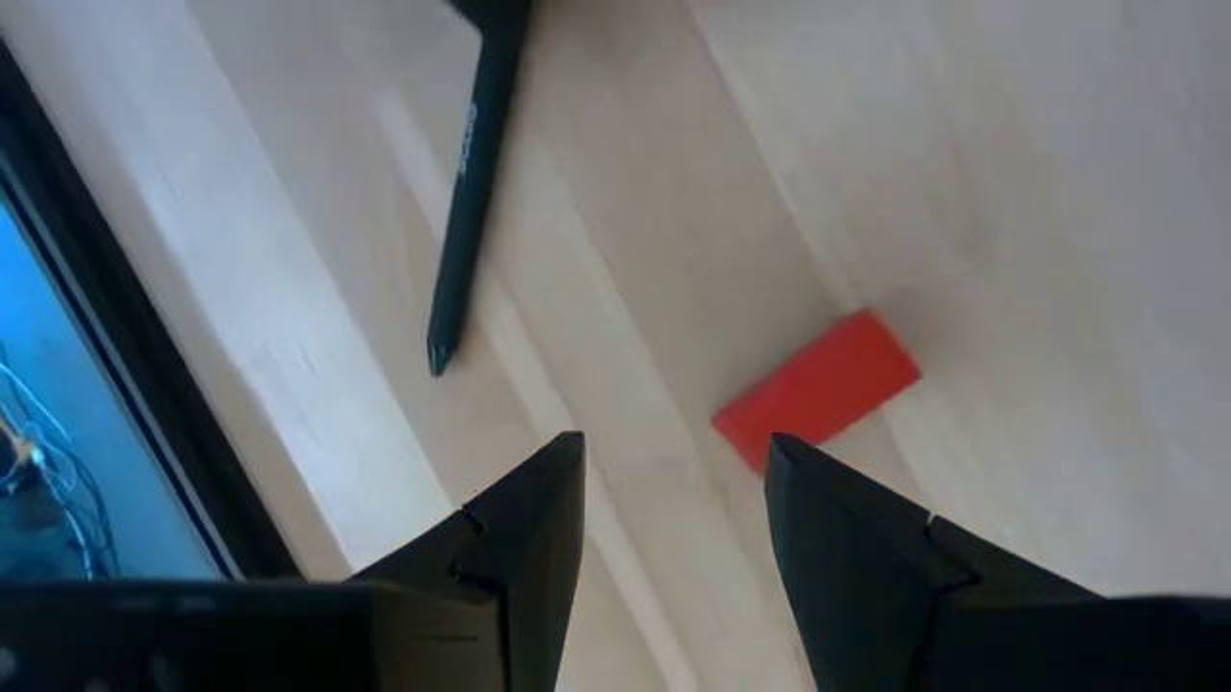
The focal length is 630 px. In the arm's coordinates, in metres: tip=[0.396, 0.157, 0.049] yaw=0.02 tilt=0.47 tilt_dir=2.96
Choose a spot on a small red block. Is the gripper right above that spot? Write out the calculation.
Small red block: pixel (853, 368)
Going straight down, the gripper lands at: (754, 382)
Offset right in the image ≈ 0.022 m
Offset up in the image ≈ 0.007 m
Image right, in the arm's axes = (cos(yaw), sin(yaw)) = (cos(0.02), sin(0.02)) = (1.000, 0.020)
Image up, in the arm's axes = (-sin(yaw), cos(yaw)) = (-0.020, 1.000)
Move = offset right × image right + offset up × image up = 0.022 × (1.000, 0.020) + 0.007 × (-0.020, 1.000) = (0.022, 0.007) m
New position = tip + move = (0.396, 0.157) + (0.022, 0.007) = (0.418, 0.164) m
Distance to move = √(0.022² + 0.007²) = 0.023 m
Lined up (within 0.02 m)? 0.023 ≥ 0.02, so no
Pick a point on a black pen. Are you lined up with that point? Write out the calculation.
Black pen: pixel (476, 179)
Going straight down, the gripper lands at: (754, 382)
Offset right in the image ≈ -0.077 m
Offset up in the image ≈ 0.049 m
Image right, in the arm's axes = (cos(yaw), sin(yaw)) = (cos(0.02), sin(0.02)) = (1.000, 0.020)
Image up, in the arm's axes = (-sin(yaw), cos(yaw)) = (-0.020, 1.000)
Move = offset right × image right + offset up × image up = -0.077 × (1.000, 0.020) + 0.049 × (-0.020, 1.000) = (-0.078, 0.047) m
New position = tip + move = (0.396, 0.157) + (-0.078, 0.047) = (0.318, 0.204) m
Distance to move = √((-0.078)² + 0.047²) = 0.091 m
Lined up (within 0.02 m)? 0.091 ≥ 0.02, so no
